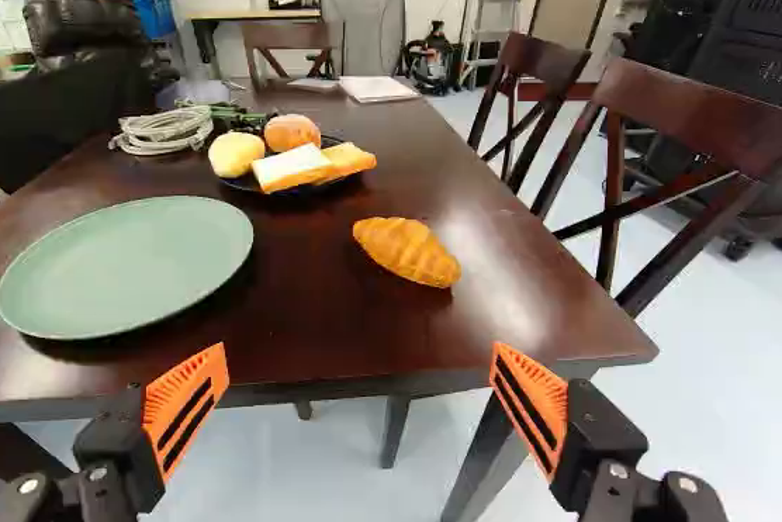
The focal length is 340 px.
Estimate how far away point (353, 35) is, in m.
1.655
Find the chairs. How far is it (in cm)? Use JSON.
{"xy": [696, 118], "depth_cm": 48.9}
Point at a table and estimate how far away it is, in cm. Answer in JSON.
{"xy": [328, 328], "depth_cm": 31.4}
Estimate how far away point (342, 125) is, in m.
0.761
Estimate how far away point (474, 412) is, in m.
0.972
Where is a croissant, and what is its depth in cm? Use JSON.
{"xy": [409, 252], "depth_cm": 35.1}
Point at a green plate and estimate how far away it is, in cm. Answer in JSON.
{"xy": [125, 265], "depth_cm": 37.3}
